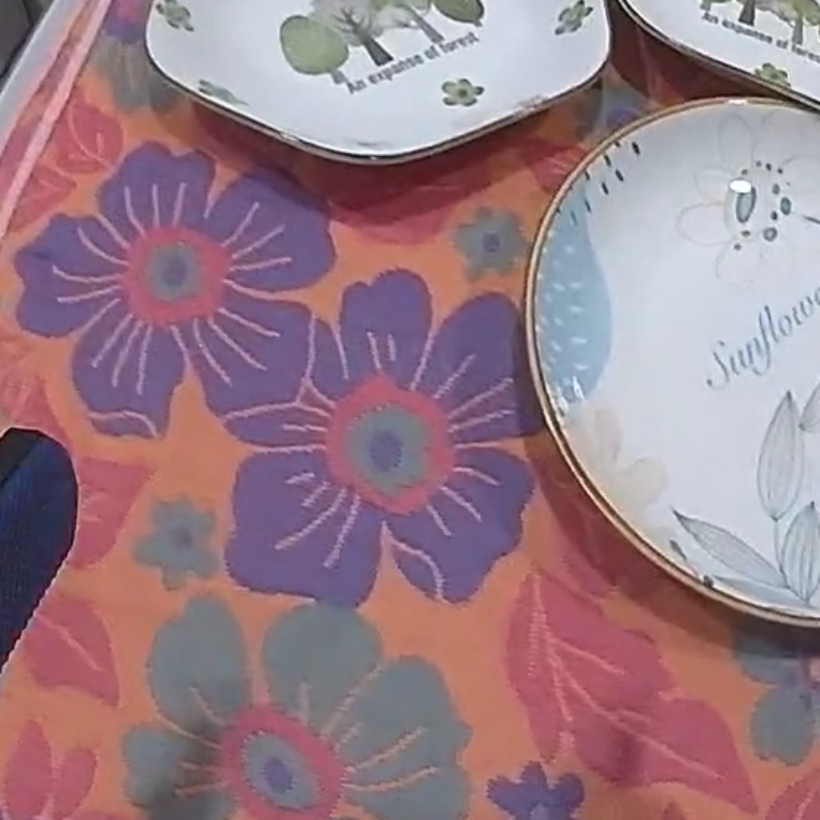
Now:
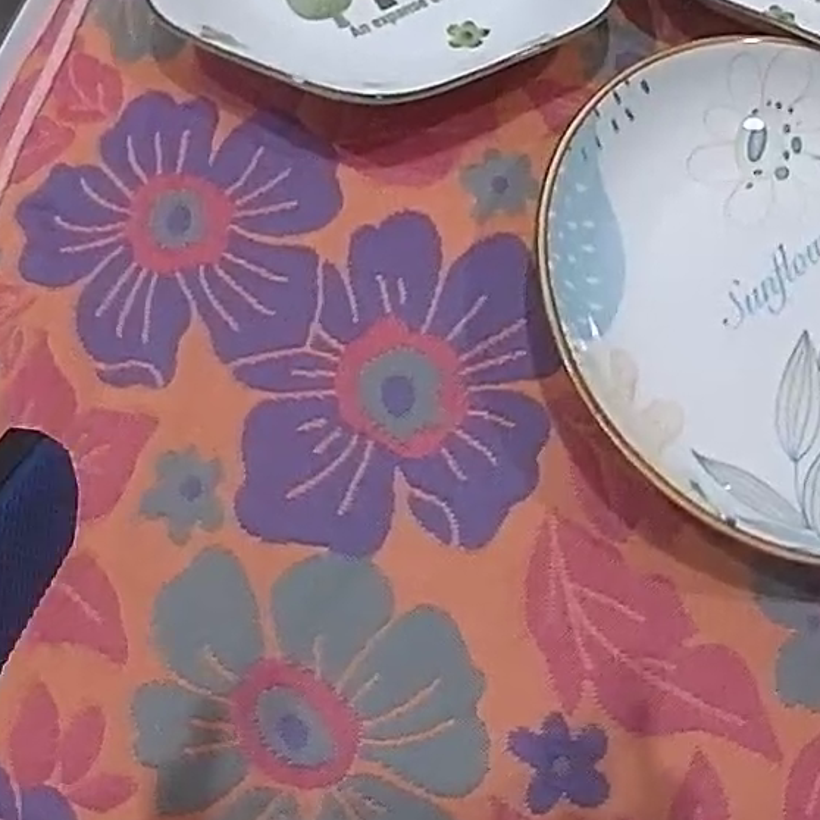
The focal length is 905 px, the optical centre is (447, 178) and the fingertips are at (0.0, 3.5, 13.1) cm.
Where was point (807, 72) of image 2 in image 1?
[798, 133]
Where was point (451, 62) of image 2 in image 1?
[446, 120]
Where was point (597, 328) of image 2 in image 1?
[582, 388]
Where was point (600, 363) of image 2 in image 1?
[584, 423]
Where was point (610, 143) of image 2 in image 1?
[600, 204]
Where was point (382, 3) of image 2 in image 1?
[379, 59]
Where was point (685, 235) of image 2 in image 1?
[673, 296]
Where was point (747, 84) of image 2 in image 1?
[737, 145]
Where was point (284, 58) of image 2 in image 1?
[280, 114]
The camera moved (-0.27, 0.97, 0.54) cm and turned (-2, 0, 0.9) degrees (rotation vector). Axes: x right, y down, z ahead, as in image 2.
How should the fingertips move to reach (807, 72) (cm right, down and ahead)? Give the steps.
In image 1: (798, 133)
Lens distortion: too large to triangulate
Estimated depth ≈ 33.3 cm
Right of the camera ≈ 14.1 cm
Down from the camera ≈ -4.1 cm
From the fingertips = (right, down, depth) - fingertips = (14.1, -4.1, 33.3) - (0.0, 3.5, 13.1) = (14.1, -7.6, 20.2) cm
Between the fingers? no
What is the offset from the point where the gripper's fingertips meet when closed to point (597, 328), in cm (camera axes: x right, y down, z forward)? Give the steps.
In image 1: (582, 388)
Lens distortion: too large to triangulate
Estimated depth ≈ 27.4 cm
Right of the camera = (x - centre x) * depth / focal length = (597 - 447) * 27.4 / 905 = 4.5 cm
Down from the camera = (y - centre y) * depth / focal length = (328 - 178) * 27.4 / 905 = 4.5 cm
From the fingertips = (right, down, depth) - fingertips = (4.5, 4.5, 27.4) - (0.0, 3.5, 13.1) = (4.5, 1.0, 14.3) cm
Between the fingers? no
